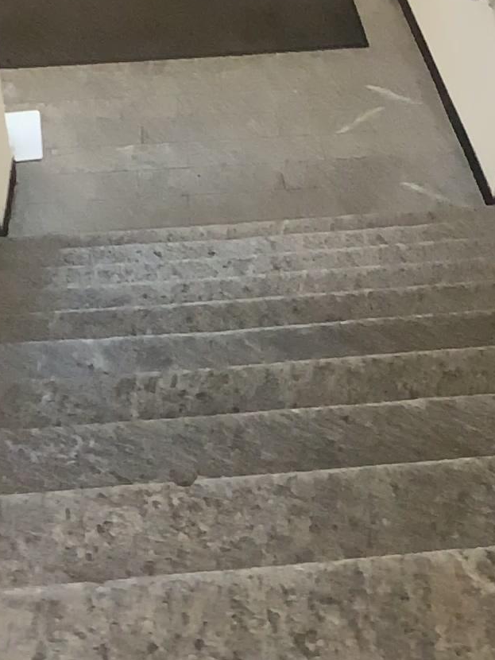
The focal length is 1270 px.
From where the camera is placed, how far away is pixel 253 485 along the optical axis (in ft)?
7.04

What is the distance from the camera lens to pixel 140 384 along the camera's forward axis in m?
2.75

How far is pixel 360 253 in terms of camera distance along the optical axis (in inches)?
163

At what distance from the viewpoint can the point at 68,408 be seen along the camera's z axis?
102 inches

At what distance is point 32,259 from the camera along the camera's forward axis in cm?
424

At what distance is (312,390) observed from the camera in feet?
8.74

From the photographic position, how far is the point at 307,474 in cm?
218

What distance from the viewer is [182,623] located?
66.6 inches

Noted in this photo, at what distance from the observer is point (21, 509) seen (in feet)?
6.85
